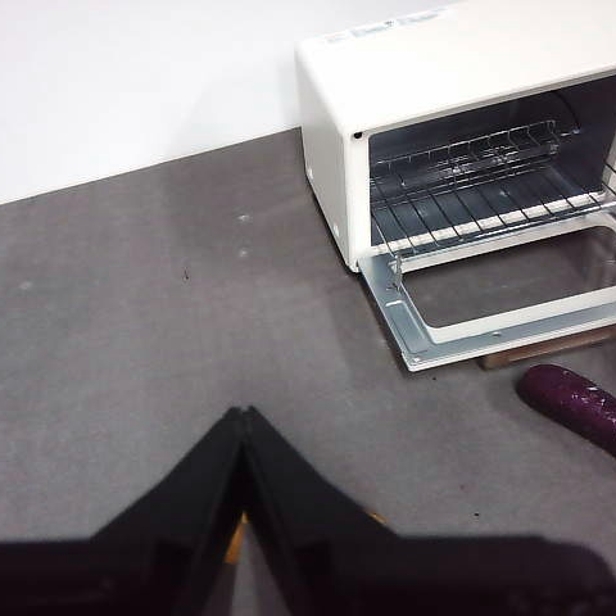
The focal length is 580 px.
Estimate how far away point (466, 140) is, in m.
0.715
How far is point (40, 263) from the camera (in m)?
0.788
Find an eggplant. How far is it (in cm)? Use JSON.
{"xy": [553, 390], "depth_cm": 49.2}
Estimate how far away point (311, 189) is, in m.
0.795
